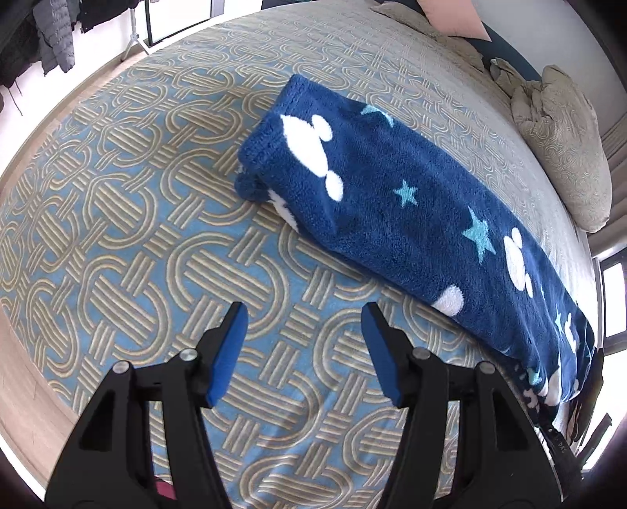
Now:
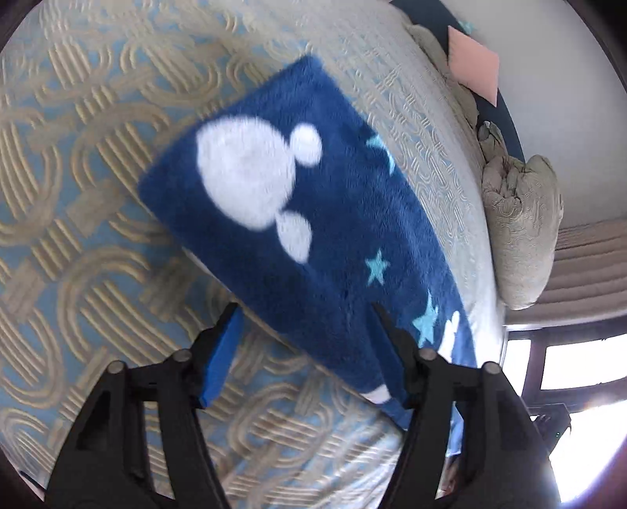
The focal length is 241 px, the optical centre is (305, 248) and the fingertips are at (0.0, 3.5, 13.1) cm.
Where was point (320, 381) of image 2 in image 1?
[392, 307]
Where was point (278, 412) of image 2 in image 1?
[356, 335]
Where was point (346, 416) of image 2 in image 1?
[428, 342]
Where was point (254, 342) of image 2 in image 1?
[321, 274]
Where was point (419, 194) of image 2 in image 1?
[439, 141]
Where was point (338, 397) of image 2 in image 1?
[414, 323]
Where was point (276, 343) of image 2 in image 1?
[341, 274]
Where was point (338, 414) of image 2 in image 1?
[420, 341]
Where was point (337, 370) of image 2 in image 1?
[394, 279]
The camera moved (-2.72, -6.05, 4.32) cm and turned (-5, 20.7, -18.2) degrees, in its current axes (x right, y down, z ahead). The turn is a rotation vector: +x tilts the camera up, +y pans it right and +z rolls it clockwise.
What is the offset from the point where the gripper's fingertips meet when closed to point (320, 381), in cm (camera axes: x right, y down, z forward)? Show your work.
Match in image 1: (392, 307)
Lens distortion: too large to triangulate
Depth ≈ 16.2 cm
Right of the camera ≈ 1.1 cm
Down from the camera ≈ 10.1 cm
Offset = (right, down, depth) - fingertips = (1.1, 10.1, 16.2) - (0.0, 3.5, 13.1) = (1.1, 6.6, 3.1) cm
Between the fingers? no
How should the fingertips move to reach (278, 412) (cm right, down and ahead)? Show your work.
Match in image 1: (356, 335)
Lens distortion: too large to triangulate
Depth ≈ 13.7 cm
Right of the camera ≈ -1.9 cm
Down from the camera ≈ 11.2 cm
Offset = (right, down, depth) - fingertips = (-1.9, 11.2, 13.7) - (0.0, 3.5, 13.1) = (-1.9, 7.7, 0.6) cm
Between the fingers? no
